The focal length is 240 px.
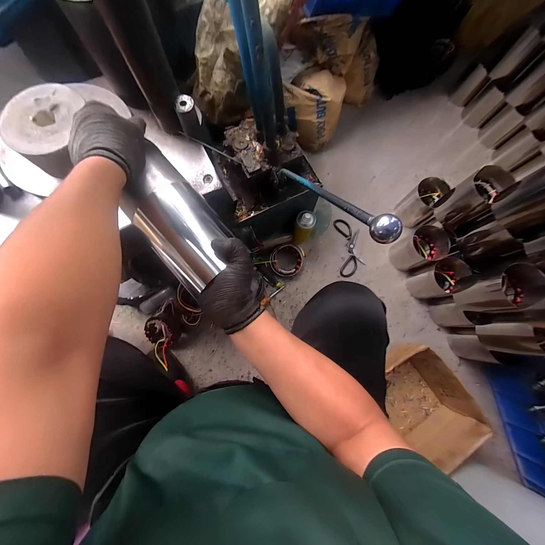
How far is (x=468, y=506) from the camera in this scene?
8.11 inches

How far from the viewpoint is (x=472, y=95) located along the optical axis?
1.028 meters

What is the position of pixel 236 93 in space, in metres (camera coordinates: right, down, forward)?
(-0.091, -0.447, 0.602)

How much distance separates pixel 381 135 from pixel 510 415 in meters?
1.125

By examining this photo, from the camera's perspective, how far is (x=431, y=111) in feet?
3.622

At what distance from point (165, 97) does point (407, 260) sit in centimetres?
84.5

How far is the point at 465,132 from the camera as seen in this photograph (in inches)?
43.30

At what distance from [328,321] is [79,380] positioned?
33.9 centimetres

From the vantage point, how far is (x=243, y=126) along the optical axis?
0.638m

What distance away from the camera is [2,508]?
4.67 inches

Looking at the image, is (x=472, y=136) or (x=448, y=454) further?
(x=472, y=136)

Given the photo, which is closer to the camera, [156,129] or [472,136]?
[156,129]

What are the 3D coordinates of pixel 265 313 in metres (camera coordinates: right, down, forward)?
(-0.010, 0.060, 0.352)

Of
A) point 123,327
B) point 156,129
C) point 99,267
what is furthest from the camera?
point 123,327

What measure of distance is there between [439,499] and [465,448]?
685mm

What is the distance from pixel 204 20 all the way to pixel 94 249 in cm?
66.0

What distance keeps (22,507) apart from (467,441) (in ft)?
3.159

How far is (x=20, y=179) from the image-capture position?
1.589ft

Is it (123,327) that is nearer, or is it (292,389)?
(292,389)

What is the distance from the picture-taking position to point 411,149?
3.367ft

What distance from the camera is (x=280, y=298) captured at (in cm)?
88.6

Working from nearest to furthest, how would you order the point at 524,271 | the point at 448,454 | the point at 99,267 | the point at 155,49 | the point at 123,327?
the point at 99,267 < the point at 155,49 < the point at 524,271 < the point at 448,454 < the point at 123,327

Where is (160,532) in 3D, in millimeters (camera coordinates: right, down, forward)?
(-90, 208, 193)
